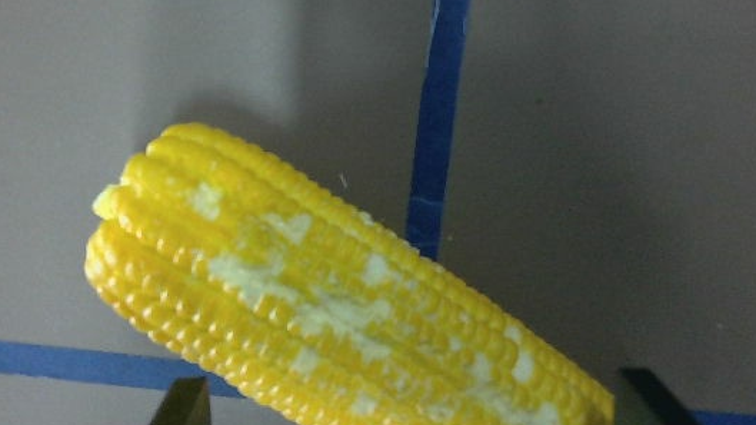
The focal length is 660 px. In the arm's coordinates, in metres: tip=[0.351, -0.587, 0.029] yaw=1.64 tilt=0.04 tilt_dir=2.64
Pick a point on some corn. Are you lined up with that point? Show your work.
Corn: at (352, 335)
Spot straight below the gripper: (406, 388)
Offset right in the image ≈ -0.013 m
Offset up in the image ≈ 0.018 m
Image right, in the arm's axes = (cos(yaw), sin(yaw)) = (cos(1.64), sin(1.64)) = (-0.069, 0.998)
Image up, in the arm's axes = (-sin(yaw), cos(yaw)) = (-0.998, -0.069)
Move = offset right × image right + offset up × image up = -0.013 × (-0.069, 0.998) + 0.018 × (-0.998, -0.069) = (-0.017, -0.014) m
New position = tip + move = (0.351, -0.587) + (-0.017, -0.014) = (0.334, -0.601) m
Length of the move = √((-0.017)² + (-0.014)²) = 0.022 m
Lined up (within 0.02 m)? 0.022 ≥ 0.02, so no
